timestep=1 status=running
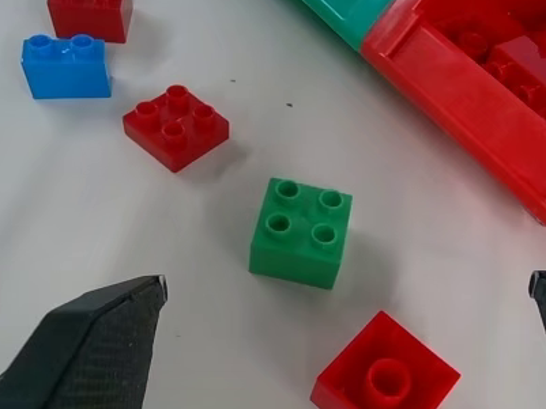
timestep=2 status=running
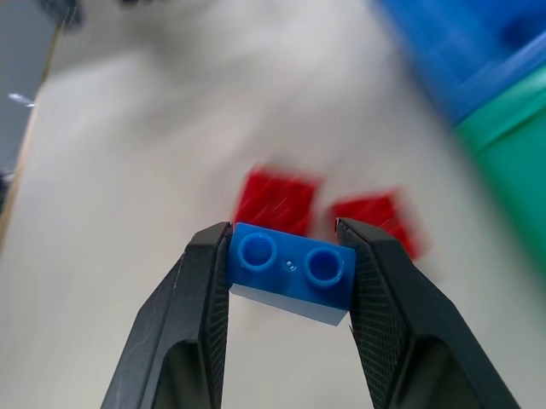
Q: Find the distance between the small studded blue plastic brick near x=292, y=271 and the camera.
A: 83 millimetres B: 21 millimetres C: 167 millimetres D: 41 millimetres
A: A: 83 millimetres
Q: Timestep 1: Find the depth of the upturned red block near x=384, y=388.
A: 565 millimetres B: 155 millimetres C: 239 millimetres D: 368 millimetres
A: B: 155 millimetres
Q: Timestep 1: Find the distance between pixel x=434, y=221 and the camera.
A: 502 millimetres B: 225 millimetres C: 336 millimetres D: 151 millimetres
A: B: 225 millimetres
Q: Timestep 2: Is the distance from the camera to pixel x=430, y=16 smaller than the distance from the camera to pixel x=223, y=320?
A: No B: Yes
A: A: No
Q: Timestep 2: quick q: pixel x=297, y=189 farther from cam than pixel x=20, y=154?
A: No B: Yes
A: A: No
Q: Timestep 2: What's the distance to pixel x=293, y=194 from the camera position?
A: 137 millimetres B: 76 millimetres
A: A: 137 millimetres
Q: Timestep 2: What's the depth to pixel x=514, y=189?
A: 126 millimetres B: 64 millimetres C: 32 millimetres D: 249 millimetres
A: A: 126 millimetres
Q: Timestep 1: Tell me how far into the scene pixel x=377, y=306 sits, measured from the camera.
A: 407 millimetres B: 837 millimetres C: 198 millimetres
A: C: 198 millimetres
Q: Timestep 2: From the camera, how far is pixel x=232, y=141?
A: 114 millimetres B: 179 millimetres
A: B: 179 millimetres
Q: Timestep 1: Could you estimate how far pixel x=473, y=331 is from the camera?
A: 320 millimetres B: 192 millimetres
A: B: 192 millimetres
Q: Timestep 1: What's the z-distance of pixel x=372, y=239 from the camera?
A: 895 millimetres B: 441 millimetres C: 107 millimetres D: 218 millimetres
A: D: 218 millimetres
